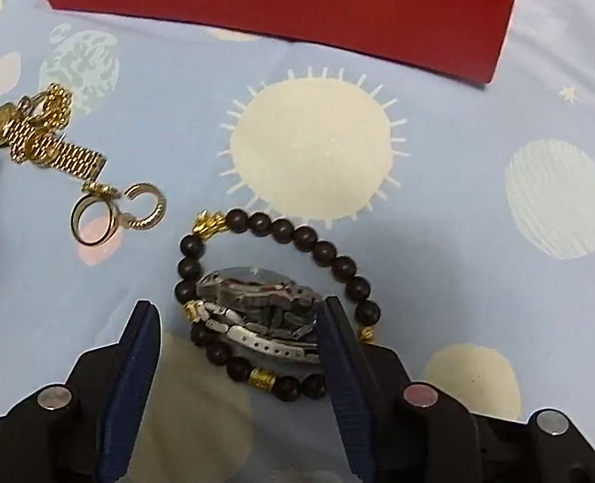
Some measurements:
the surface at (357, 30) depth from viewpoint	0.16 meters
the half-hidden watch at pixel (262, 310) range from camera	0.14 meters
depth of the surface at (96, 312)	0.15 meters
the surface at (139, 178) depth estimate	0.17 meters
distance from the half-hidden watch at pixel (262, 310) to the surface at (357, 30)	0.11 meters
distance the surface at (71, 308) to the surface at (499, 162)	0.16 meters
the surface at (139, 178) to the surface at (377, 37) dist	0.11 meters
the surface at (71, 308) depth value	0.15 meters
